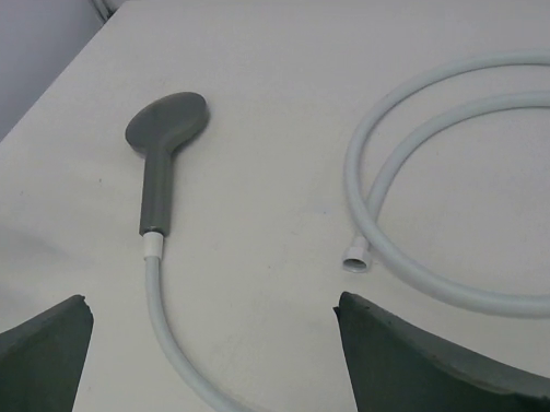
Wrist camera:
How far apart are the jaw tips and the pale white flexible hose at pixel (410,271)? In inches, please. Answer in a sentence.
Measured at the fingertips, my distance to the pale white flexible hose at pixel (410,271) is 10.5 inches.
